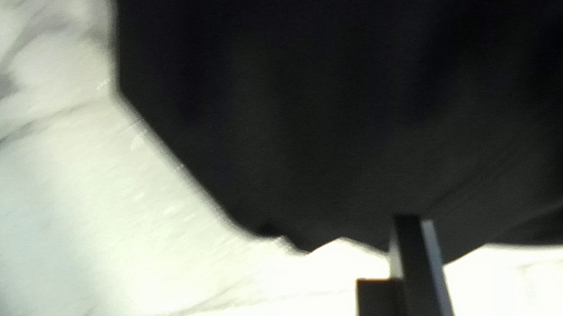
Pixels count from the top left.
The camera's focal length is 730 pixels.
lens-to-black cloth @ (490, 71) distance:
258 mm
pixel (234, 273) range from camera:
340 mm
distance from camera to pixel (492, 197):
272 mm
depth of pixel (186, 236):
339 mm
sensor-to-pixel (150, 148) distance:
326 mm
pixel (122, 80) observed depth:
303 mm
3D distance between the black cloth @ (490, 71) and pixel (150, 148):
149 mm
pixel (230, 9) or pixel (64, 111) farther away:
Pixel (64, 111)
